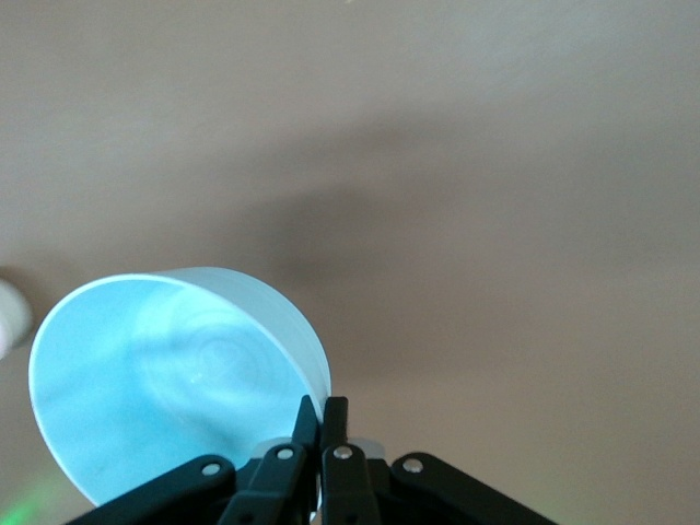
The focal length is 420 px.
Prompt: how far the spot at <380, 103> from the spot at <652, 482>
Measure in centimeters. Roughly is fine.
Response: 51 cm

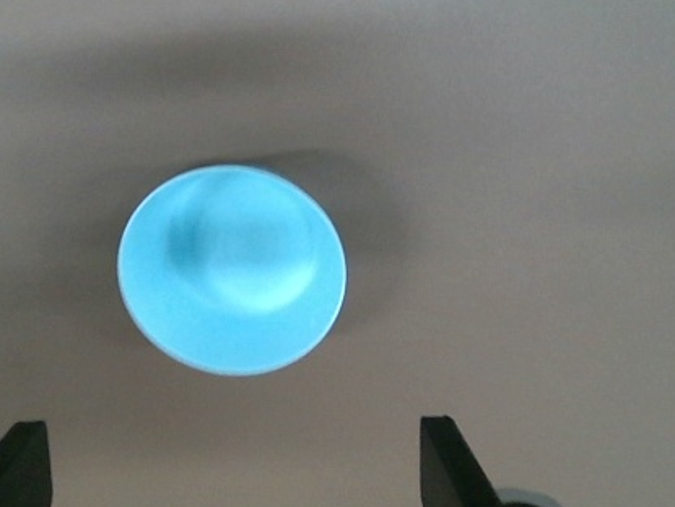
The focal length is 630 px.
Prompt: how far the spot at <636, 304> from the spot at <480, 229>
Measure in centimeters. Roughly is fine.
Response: 11 cm

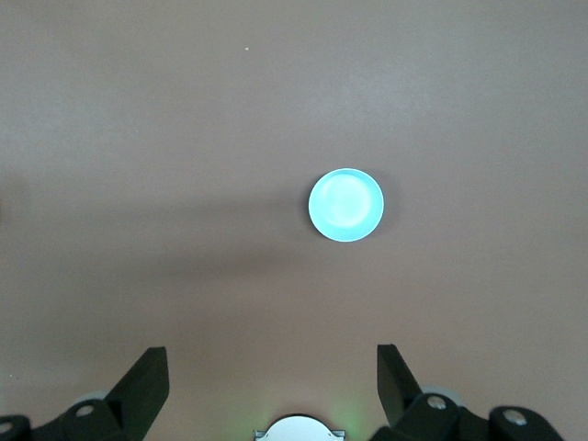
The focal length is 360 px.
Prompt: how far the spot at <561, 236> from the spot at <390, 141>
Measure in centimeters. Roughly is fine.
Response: 34 cm

